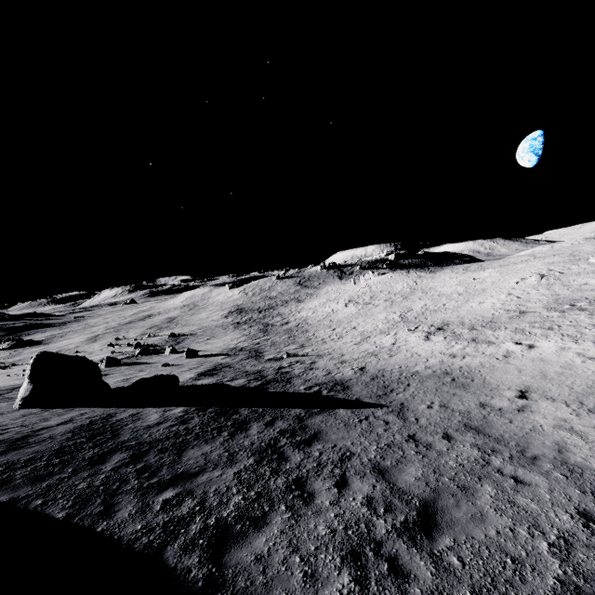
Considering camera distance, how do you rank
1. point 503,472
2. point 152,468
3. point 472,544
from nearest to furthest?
point 472,544, point 503,472, point 152,468

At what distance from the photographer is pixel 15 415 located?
12.6 m

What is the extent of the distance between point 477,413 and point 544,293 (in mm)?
27750

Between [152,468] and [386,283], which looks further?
[386,283]

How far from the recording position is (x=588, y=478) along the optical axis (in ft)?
22.6

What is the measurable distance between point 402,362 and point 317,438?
36.6 feet

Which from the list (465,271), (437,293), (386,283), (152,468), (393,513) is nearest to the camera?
(393,513)

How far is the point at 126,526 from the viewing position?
19.3 ft

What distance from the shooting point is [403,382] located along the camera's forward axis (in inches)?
585

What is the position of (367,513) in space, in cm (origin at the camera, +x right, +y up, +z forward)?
(144, -444, 611)

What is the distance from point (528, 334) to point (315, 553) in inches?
838

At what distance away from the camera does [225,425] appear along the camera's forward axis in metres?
10.7

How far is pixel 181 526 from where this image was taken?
19.3ft

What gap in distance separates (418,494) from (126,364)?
33.0 metres

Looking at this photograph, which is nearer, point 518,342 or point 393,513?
point 393,513

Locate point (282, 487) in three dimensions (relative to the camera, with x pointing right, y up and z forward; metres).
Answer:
(-0.36, -4.50, 7.04)

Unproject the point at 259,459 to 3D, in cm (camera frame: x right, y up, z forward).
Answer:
(-105, -452, 830)

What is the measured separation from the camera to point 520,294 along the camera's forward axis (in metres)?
32.8

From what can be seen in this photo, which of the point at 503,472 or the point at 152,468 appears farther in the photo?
the point at 152,468

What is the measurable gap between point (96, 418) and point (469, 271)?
193ft

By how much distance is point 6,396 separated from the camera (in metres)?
17.6

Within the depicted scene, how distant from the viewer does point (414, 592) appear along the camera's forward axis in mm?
4453

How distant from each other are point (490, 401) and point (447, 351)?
8.88 m
